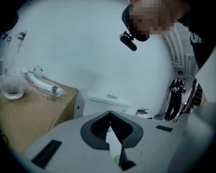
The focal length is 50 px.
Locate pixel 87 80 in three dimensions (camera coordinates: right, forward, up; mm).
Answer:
(-186, 465, 55)

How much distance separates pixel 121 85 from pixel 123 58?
30.5cm

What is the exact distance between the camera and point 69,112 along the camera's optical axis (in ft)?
0.950

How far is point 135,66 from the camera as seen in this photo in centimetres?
58.6

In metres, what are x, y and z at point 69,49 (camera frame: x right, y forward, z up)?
(-0.357, 0.347, 0.343)

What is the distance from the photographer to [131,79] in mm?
611

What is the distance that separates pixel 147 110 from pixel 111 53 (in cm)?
127.1

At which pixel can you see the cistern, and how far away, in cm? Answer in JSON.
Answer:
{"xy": [108, 100], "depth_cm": 33.8}

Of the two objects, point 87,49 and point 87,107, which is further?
point 87,49

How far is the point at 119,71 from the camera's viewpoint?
1.769 ft

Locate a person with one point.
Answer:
(176,96)

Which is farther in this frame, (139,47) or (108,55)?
(139,47)

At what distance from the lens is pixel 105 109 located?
34.4 centimetres

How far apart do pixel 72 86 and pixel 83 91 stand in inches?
4.73

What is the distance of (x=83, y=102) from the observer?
496 mm

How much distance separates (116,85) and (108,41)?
0.488m

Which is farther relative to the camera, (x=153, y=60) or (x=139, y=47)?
(x=153, y=60)

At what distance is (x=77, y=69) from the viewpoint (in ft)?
1.353
